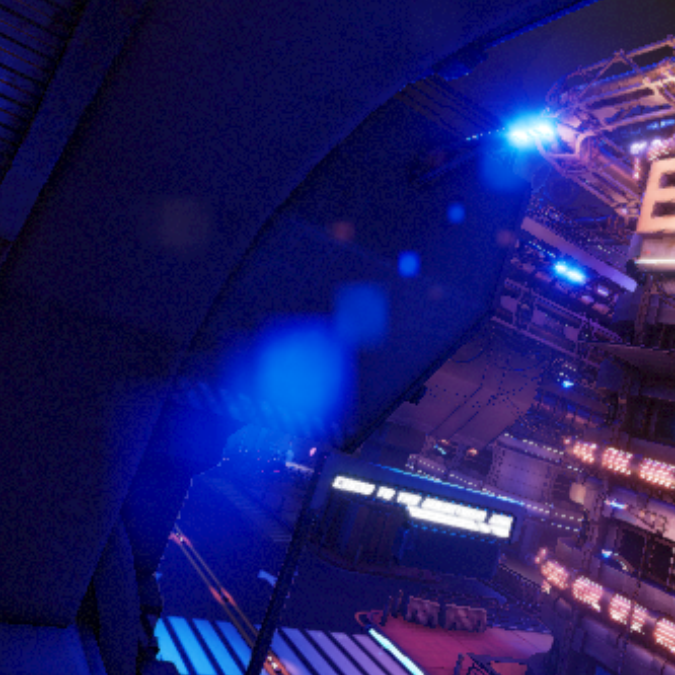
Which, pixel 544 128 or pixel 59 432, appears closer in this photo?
pixel 544 128

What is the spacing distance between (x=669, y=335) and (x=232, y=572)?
20.9 meters

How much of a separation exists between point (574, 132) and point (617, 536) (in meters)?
19.3

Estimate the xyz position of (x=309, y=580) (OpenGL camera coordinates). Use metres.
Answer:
(-0.96, -10.86, -32.57)

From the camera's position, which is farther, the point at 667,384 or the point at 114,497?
the point at 667,384

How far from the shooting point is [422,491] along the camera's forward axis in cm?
1361

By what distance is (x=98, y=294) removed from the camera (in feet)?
30.6

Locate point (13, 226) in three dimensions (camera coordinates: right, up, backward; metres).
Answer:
(-3.81, 1.41, -8.34)

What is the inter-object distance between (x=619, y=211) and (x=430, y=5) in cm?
3629

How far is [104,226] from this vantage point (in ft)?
29.1

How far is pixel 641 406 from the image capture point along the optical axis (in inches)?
991

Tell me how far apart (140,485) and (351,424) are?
4154mm

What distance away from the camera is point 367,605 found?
31574mm

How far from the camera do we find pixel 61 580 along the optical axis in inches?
382

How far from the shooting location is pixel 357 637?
89.3 feet

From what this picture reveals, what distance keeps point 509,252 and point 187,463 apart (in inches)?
295

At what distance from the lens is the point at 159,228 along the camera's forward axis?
898 cm

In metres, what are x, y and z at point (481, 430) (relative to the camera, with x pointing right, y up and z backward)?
(9.13, -5.56, -40.62)

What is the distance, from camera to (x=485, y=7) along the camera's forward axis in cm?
520

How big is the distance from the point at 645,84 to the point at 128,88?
23.4 metres

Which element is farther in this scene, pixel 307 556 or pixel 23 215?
pixel 307 556

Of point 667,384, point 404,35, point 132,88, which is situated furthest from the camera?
point 667,384

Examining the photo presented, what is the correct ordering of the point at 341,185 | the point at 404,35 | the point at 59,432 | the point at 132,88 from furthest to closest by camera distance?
the point at 341,185, the point at 59,432, the point at 132,88, the point at 404,35
